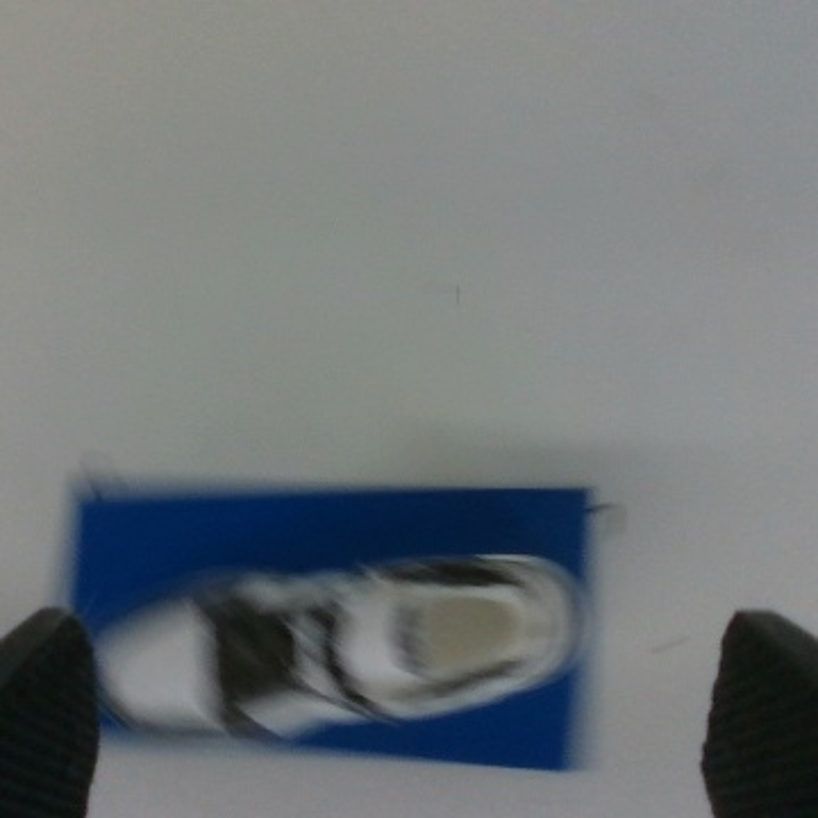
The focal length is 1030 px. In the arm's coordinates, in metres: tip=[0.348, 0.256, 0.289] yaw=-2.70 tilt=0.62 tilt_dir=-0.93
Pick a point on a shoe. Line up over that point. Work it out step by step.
Shoe: at (346, 648)
Going straight down, the gripper lands at: (458, 676)
Error right in the image ~ -0.035 m
Error up in the image ~ 0.008 m
Image right, in the arm's axes = (cos(yaw), sin(yaw)) = (cos(-2.70), sin(-2.70)) = (-0.904, -0.427)
Image up, in the arm's axes = (-sin(yaw), cos(yaw)) = (0.427, -0.904)
Move = error right * image right + error up * image up = -0.035 * (-0.904, -0.427) + 0.008 * (0.427, -0.904) = (0.035, 0.008) m
Goal = tip + move = (0.348, 0.256) + (0.035, 0.008) = (0.383, 0.264) m
Length of the move = sqrt(0.035**2 + 0.008**2) = 0.036 m
Already lined up (within 0.02 m)? 0.036 >= 0.02, so no
